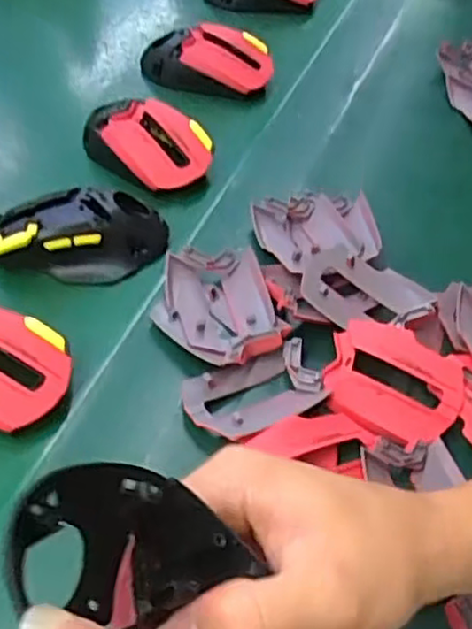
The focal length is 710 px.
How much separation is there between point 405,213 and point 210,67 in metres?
0.206

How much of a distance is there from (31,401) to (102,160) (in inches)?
9.32

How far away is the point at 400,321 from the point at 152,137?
9.22 inches

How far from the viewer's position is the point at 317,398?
40.1 centimetres

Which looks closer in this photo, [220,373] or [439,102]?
[220,373]

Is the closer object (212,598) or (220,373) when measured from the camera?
(212,598)

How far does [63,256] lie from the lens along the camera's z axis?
1.532ft

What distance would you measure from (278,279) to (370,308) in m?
0.061

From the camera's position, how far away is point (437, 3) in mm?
801

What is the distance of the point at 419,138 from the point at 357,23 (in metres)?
0.203

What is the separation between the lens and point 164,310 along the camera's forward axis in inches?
17.15

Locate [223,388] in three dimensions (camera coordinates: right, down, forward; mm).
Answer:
(-6, 43, 404)

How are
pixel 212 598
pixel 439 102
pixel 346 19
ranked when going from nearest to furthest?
pixel 212 598 → pixel 439 102 → pixel 346 19

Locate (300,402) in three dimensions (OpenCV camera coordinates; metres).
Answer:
(0.038, 0.051, 0.402)

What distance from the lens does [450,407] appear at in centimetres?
38.7

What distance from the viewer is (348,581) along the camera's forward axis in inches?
8.14

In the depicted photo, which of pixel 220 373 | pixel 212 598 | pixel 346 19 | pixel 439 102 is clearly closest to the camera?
pixel 212 598

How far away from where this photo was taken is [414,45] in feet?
2.417

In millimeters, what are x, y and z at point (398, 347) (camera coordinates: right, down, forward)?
(94, 20, 403)

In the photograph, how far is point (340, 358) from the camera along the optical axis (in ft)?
1.333

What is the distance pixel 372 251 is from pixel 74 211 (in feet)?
0.645

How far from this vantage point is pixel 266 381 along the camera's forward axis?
415 millimetres
